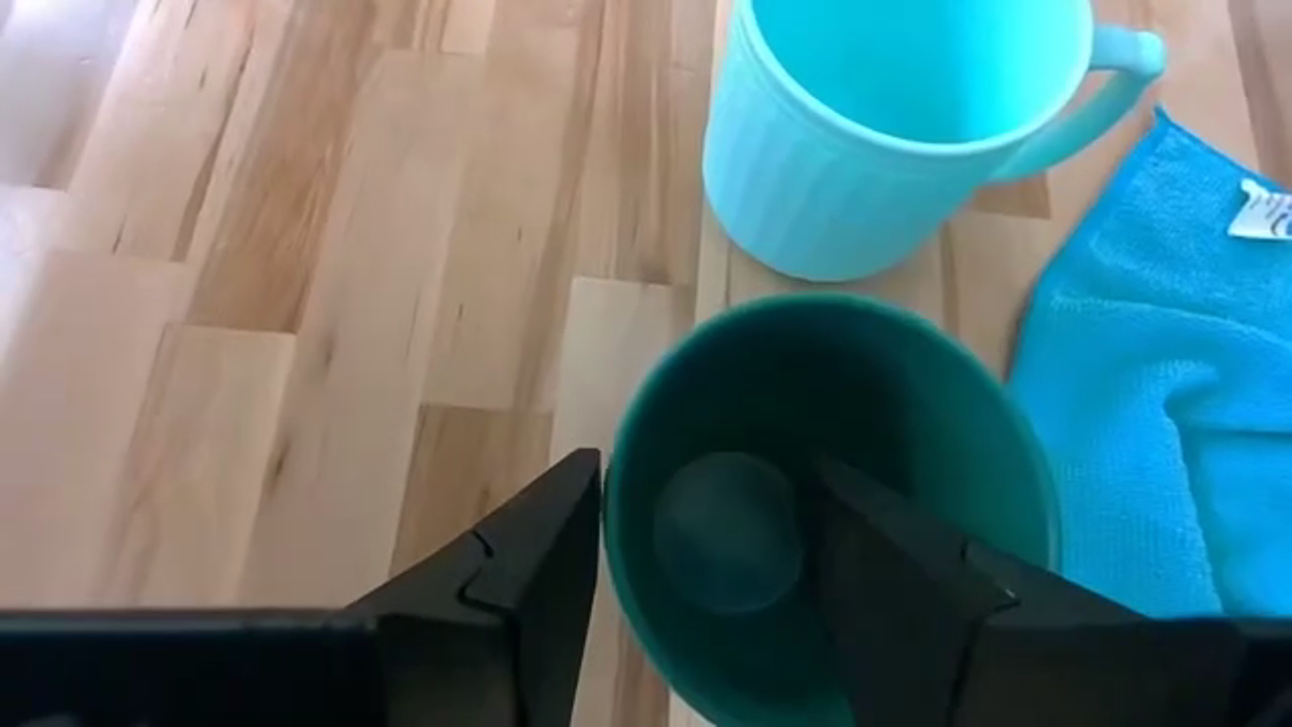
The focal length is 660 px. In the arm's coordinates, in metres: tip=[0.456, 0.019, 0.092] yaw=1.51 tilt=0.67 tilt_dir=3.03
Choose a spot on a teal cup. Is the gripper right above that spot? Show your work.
Teal cup: at (818, 376)
Going straight down, the gripper lands at: (672, 532)
Error right in the picture ≈ 0.025 m
Error up in the picture ≈ 0.026 m
Picture right, in the arm's axes = (cos(yaw), sin(yaw)) = (cos(1.51), sin(1.51)) = (0.061, 0.998)
Picture up, in the arm's axes = (-sin(yaw), cos(yaw)) = (-0.998, 0.061)
Move = error right × picture right + error up × picture up = 0.025 × (0.061, 0.998) + 0.026 × (-0.998, 0.061) = (-0.024, 0.027) m
Target = tip + move = (0.456, 0.019) + (-0.024, 0.027) = (0.432, 0.046) m
Length of the move = √((-0.024)² + 0.027²) = 0.036 m
Lined up (within 0.02 m)? 0.036 ≥ 0.02, so no
